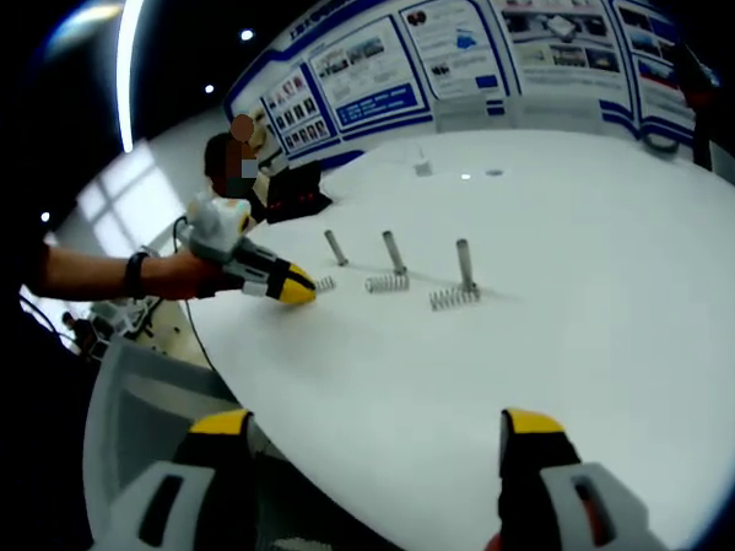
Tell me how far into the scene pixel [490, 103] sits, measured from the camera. 156.8 cm
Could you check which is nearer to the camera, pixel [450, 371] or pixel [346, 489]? pixel [346, 489]
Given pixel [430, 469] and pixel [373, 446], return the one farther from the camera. pixel [373, 446]
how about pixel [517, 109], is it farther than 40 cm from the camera yes
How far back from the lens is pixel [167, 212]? 317.6 cm
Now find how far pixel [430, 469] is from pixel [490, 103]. 229.7 cm
